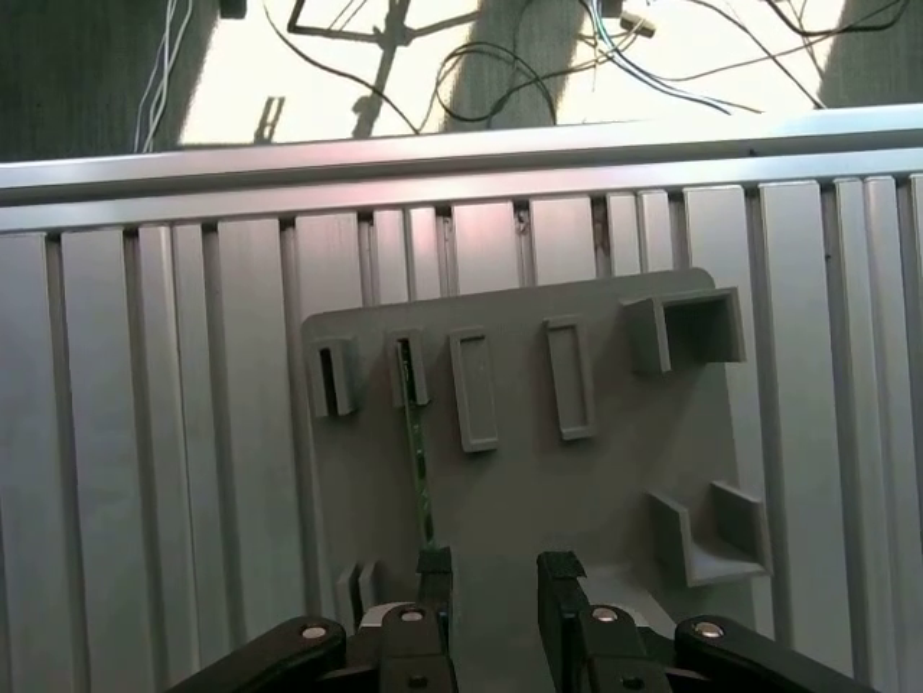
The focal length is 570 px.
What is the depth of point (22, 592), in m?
0.283
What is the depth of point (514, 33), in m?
1.091
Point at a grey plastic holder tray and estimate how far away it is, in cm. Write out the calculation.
Location: (574, 415)
Opposite edges: (323, 515), (736, 464)
Size in the image = sqrt((736 - 323)^2 + (515 - 464)^2) = 416 px
Physical size ≈ 20.5 cm
Distance = focal length * physical size / size in the image = 570 * 20.5 / 416 = 28.1 cm
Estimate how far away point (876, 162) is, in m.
0.290
